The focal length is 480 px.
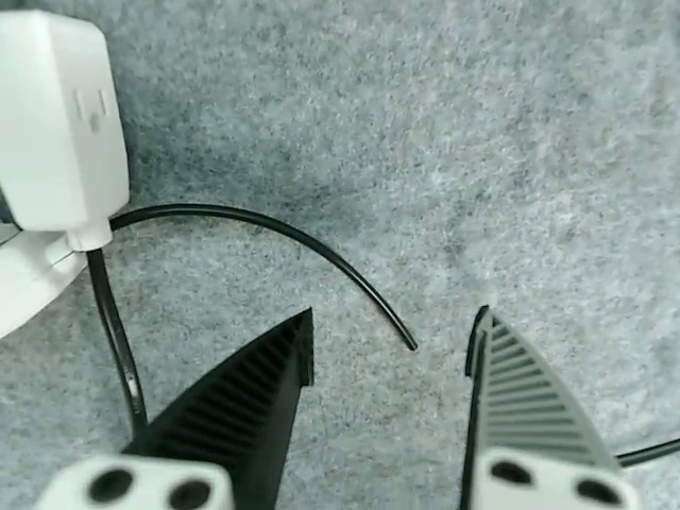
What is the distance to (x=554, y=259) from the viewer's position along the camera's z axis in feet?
0.506

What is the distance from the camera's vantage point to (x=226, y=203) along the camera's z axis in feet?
0.475

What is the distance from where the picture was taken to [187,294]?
6.24 inches

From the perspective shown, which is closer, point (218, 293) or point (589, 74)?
point (589, 74)

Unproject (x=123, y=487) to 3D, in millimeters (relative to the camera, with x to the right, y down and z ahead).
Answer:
(-32, 35, 72)

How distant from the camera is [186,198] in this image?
0.473 ft

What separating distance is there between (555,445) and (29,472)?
20.6 cm

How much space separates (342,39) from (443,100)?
0.032 meters

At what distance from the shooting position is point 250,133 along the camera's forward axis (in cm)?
13.6

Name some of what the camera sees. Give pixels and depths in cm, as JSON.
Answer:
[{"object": "white socket block", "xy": [58, 117], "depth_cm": 10.6}]

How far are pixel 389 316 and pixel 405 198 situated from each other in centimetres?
4.0

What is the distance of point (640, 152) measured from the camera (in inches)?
5.49

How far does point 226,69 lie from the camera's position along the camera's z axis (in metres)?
0.129

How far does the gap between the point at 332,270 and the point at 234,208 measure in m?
0.038

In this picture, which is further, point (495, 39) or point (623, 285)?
point (623, 285)

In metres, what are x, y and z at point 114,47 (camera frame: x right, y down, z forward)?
(-0.059, -0.055, 0.126)

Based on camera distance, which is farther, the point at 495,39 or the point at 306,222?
the point at 306,222

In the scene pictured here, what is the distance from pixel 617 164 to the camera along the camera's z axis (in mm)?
141
